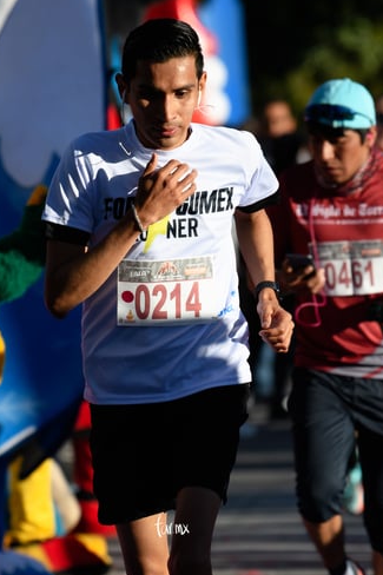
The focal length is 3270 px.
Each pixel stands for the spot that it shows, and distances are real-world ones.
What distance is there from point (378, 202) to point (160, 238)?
2.71m

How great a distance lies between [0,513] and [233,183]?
4597 millimetres

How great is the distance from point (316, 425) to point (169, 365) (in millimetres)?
2564

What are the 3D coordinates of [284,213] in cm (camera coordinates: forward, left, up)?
(1131, -32, 25)

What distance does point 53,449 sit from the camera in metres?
13.2

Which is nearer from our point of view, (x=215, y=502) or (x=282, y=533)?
(x=215, y=502)

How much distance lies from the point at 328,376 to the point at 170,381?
2636mm

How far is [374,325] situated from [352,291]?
14cm

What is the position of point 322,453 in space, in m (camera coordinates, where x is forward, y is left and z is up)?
(11.18, -0.45, -0.57)

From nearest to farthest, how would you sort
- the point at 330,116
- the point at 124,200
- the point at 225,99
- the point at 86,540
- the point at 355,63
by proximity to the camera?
the point at 124,200
the point at 330,116
the point at 86,540
the point at 225,99
the point at 355,63

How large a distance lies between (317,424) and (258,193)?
2227 mm

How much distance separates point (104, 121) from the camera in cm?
1334

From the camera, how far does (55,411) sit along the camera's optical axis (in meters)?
13.2

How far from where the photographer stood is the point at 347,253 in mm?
11206

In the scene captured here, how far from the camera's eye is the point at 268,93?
56.0m

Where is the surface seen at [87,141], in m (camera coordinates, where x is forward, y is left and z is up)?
(8.76, 0.28, 0.39)

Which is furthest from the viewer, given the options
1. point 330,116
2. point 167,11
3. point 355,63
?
point 355,63

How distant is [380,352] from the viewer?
1124 cm

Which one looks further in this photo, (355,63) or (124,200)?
(355,63)

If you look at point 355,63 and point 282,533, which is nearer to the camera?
point 282,533

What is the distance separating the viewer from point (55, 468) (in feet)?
47.8

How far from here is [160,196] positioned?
819cm

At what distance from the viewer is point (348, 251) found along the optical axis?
441 inches
